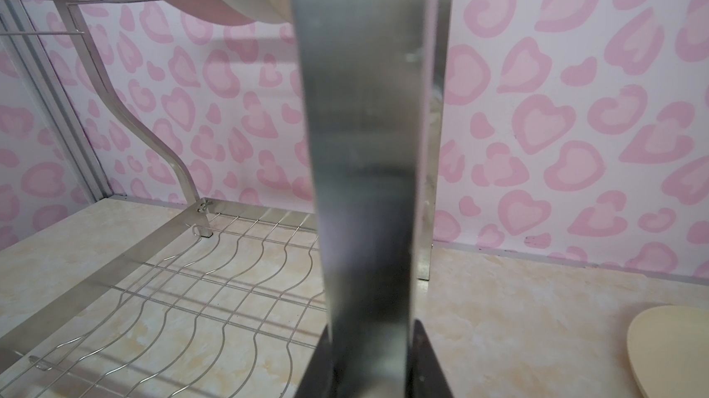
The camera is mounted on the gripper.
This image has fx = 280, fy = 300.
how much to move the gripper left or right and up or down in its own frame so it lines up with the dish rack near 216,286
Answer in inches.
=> Go 8.4 in to the left and 8.5 in down.
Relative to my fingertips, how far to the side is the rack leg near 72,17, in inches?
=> My estimate is 12.0 in to the left.
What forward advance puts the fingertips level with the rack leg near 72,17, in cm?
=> 27.2 cm in the pointing direction.
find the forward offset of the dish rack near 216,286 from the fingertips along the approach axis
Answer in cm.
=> 22.9 cm along the approach axis.
